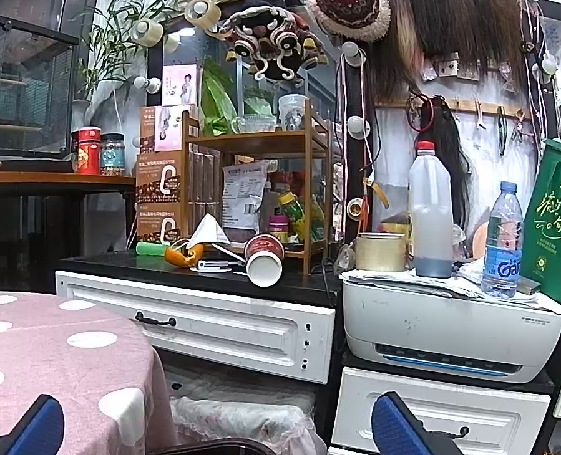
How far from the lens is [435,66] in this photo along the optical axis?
0.973m

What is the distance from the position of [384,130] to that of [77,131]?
951 mm

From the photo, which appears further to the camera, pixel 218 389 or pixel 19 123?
pixel 19 123

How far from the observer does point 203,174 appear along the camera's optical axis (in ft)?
3.594

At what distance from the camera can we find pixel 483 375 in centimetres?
58.2

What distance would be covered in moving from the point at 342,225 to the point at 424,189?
1.204ft

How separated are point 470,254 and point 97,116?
4.657ft

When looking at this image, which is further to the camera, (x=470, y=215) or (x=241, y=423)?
(x=470, y=215)

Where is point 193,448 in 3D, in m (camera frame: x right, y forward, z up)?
(-0.121, 0.488, -0.323)

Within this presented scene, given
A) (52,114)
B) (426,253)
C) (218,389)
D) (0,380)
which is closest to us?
(0,380)

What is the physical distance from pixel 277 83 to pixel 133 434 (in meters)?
1.056

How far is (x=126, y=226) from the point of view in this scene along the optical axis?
4.230ft

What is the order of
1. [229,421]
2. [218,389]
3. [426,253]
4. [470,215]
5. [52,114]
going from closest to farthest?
[426,253], [229,421], [218,389], [470,215], [52,114]

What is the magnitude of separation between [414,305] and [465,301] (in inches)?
3.47

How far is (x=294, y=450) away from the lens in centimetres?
67.4

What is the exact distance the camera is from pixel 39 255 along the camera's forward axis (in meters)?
1.454

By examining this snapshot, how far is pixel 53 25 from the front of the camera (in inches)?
57.09

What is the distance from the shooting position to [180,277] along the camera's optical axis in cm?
81.2

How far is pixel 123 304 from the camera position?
0.854 metres

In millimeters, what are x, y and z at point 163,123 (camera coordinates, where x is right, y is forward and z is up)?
(-351, 1131, 332)

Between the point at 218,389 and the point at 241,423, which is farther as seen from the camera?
the point at 218,389

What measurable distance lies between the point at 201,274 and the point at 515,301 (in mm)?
632

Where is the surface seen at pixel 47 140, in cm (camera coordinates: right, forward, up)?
(-76.9, 111.6, 32.8)
